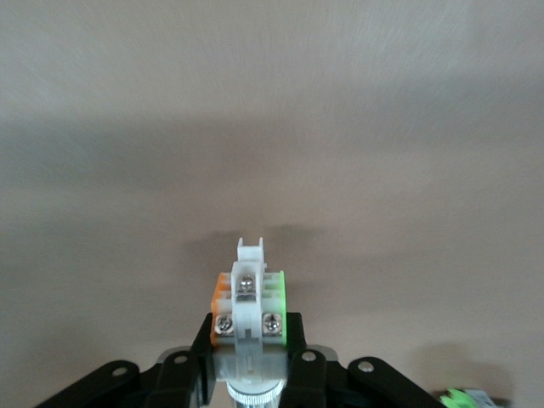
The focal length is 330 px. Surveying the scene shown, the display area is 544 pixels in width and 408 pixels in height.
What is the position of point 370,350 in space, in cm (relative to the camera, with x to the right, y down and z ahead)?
(5.8, 8.7, 20.0)

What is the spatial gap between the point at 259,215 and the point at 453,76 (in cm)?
11.1

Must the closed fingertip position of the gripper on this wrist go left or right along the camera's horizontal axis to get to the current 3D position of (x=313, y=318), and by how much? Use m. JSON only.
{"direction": "right", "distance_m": 0.033}

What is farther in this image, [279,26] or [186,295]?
[186,295]

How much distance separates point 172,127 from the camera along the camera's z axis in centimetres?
14.9

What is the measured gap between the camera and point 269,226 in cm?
16.8

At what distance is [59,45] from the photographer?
0.135 metres

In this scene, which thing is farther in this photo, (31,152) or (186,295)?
(186,295)

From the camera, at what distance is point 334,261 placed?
17.8 centimetres

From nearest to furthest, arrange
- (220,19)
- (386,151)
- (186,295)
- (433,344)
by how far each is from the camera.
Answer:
(220,19) → (386,151) → (186,295) → (433,344)

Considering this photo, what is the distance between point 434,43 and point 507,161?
70 millimetres

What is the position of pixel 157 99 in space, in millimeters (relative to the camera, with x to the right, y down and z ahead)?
(-51, -48, 144)

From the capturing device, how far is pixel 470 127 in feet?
0.515

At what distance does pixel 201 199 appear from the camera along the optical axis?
161mm

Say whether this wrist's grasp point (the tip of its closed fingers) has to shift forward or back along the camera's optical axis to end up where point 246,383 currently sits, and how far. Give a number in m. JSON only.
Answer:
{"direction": "back", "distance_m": 0.025}

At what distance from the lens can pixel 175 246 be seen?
169 millimetres

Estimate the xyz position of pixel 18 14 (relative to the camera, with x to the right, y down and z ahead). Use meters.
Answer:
(-0.102, -0.077, 0.131)

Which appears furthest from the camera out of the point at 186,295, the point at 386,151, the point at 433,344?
the point at 433,344

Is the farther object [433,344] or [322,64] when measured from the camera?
[433,344]

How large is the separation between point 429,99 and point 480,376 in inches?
7.22

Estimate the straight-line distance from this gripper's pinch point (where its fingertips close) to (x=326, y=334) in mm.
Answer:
52

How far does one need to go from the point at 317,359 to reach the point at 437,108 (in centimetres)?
12.3

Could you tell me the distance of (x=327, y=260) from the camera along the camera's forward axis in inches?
6.97

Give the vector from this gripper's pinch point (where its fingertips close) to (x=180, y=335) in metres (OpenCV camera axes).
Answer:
(-0.044, 0.011, 0.024)

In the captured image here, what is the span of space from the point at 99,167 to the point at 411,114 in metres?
0.148

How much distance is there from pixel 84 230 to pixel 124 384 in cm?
8.8

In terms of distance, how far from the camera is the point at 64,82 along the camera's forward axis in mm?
140
